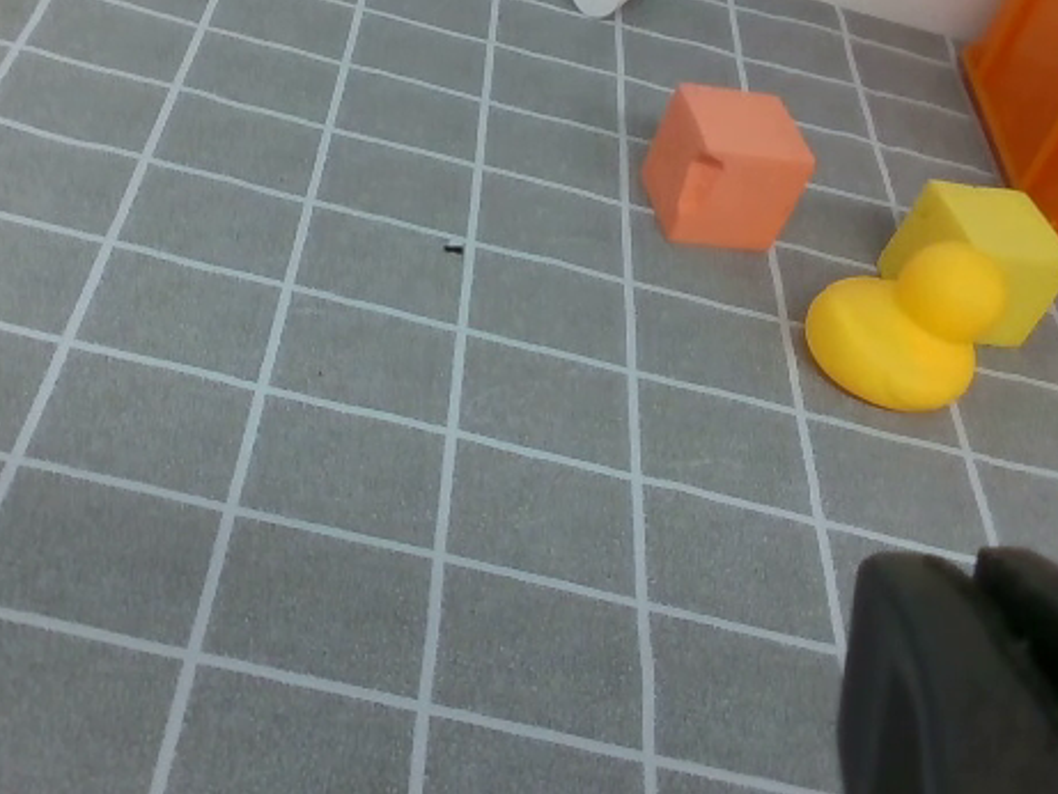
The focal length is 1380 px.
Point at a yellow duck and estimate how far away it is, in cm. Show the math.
Location: (893, 340)
Opposite edges: (894, 281), (942, 405)
Size in pixels = √((942 - 894)² + (405 - 281)²) = 133 px
Physical size ≈ 3.8 cm
Distance from the camera = focal length × physical size / size in pixels = 1380 × 3.8 / 133 = 39.4 cm
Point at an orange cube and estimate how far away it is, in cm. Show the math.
Location: (730, 164)
Opposite edges: (649, 158), (808, 179)
Size in pixels = √((808 - 649)² + (179 - 158)²) = 160 px
Physical size ≈ 5.3 cm
Distance from the camera = focal length × physical size / size in pixels = 1380 × 5.3 / 160 = 45.7 cm
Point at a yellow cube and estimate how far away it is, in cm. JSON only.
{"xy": [1001, 221], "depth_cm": 41.5}
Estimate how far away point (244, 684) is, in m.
0.290
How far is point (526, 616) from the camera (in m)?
0.321
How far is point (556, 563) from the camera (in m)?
0.335
